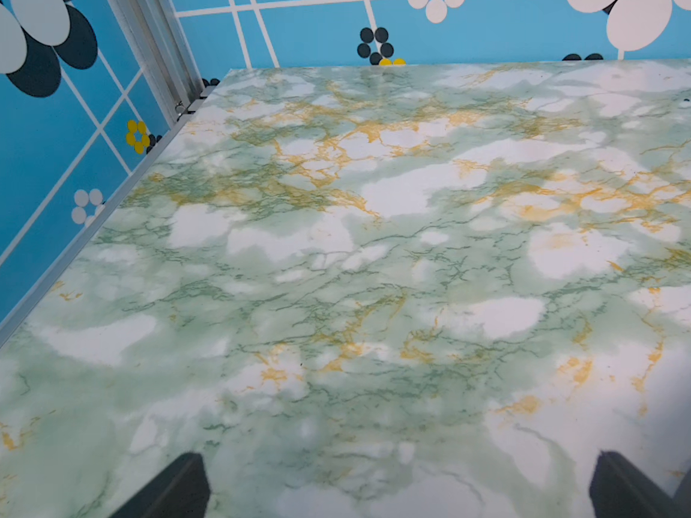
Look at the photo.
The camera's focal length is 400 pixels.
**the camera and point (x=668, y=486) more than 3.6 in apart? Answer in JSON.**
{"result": true}

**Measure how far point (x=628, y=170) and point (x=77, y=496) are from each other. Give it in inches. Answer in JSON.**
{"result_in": 14}

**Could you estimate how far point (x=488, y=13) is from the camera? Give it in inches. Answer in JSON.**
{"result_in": 15}

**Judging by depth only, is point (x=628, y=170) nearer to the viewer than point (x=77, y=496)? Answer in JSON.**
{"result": false}

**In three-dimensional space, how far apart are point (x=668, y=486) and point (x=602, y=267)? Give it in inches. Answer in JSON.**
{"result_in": 4}

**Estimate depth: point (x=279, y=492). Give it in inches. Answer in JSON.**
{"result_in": 7}

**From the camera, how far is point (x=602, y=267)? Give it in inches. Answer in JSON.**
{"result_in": 9}

